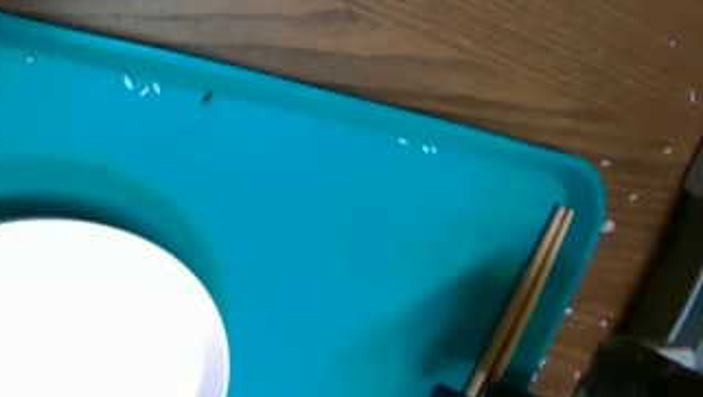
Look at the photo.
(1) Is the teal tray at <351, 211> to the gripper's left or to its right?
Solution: right
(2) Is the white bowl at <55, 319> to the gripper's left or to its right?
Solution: left
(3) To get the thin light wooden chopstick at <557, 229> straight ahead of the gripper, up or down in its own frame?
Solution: down
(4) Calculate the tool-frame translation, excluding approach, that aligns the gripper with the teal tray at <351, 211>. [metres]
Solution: 0.051 right and 0.133 down
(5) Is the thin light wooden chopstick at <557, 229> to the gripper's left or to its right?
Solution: right
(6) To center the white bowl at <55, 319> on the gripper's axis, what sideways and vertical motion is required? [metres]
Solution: 0.084 left and 0.143 down
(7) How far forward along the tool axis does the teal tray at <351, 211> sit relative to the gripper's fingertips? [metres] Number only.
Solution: 0.233
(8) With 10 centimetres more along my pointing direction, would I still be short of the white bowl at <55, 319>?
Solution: Yes.
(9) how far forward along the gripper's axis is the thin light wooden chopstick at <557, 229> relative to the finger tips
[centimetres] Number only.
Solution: 27.9
